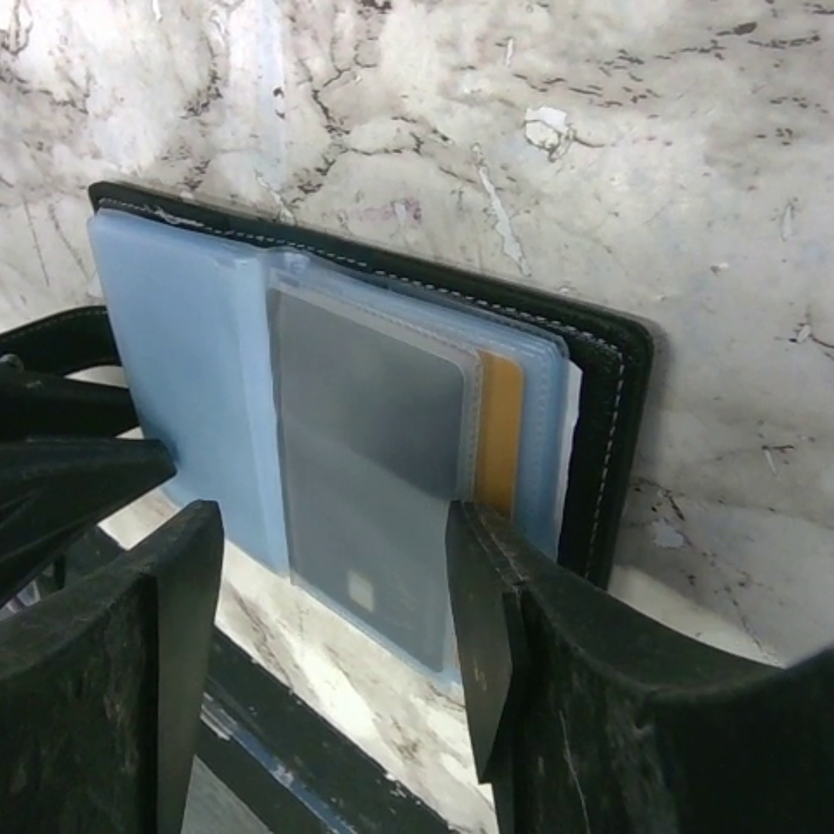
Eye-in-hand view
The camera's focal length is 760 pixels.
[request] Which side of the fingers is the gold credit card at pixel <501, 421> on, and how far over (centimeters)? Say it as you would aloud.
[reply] Right: three centimetres
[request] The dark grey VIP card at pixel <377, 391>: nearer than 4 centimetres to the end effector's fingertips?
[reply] Yep
